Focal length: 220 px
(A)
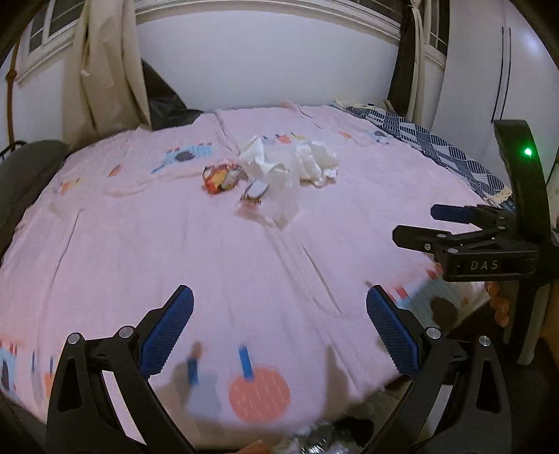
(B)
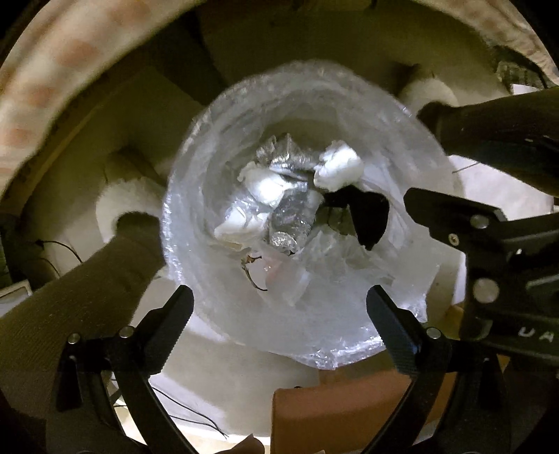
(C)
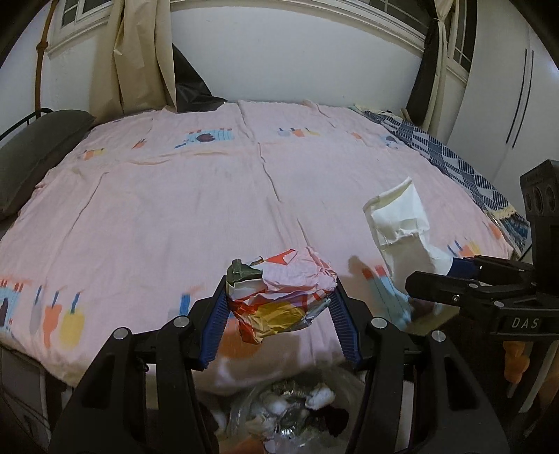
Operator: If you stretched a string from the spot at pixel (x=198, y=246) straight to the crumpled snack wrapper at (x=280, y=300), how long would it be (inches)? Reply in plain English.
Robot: My estimate is 6.5 inches.
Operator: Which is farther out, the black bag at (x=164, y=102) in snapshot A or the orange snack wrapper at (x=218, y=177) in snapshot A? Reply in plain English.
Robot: That's the black bag.
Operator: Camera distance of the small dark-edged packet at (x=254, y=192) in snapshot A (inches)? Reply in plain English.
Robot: I'd say 10.2 inches.
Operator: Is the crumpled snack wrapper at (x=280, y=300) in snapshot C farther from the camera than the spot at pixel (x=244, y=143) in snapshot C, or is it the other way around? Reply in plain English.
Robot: the spot at pixel (x=244, y=143) in snapshot C
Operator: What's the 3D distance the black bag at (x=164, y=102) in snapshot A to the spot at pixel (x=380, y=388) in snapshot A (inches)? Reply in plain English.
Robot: Around 38.2 inches.
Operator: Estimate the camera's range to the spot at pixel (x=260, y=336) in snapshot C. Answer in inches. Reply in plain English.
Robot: Somewhere near 3.6 inches.
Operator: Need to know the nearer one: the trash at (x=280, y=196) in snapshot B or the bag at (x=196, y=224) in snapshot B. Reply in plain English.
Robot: It looks like the bag is nearer.
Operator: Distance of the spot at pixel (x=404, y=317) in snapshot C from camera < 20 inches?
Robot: yes
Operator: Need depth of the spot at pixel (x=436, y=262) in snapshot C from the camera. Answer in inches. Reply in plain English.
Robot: Roughly 4.5 inches from the viewpoint.
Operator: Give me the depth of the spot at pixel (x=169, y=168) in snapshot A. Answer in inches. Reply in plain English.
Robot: I'd say 14.7 inches.
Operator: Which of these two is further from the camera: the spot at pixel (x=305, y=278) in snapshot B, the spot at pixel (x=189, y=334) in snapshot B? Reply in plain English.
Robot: The spot at pixel (x=189, y=334) in snapshot B, by depth.
